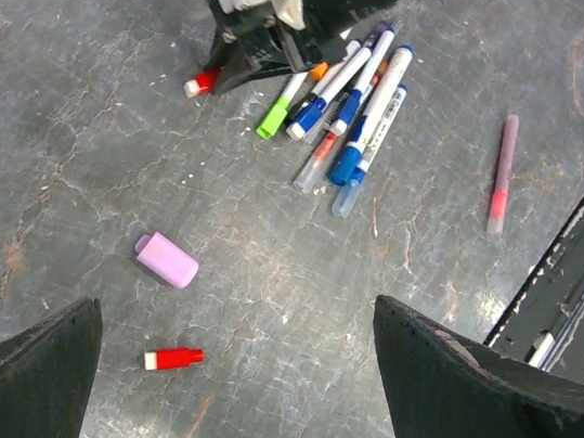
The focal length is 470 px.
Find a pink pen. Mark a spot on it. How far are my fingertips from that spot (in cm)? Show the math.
Where the fingertips would meet: pixel (235, 307), depth: about 14.9 cm
Pink pen: pixel (509, 132), depth: about 44.7 cm
Forward = object depth - fingertip depth = 44.7 - 14.9 = 29.8 cm
Right of the fingertips: about 26.0 cm
Down from the fingertips: about -13.0 cm
Distance = sqrt(forward^2 + right^2 + down^2) = sqrt(29.8^2 + 26.0^2 + (-13.0)^2) = 41.6 cm
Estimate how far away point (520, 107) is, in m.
0.462
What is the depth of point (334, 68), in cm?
38.2
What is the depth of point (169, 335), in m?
0.337
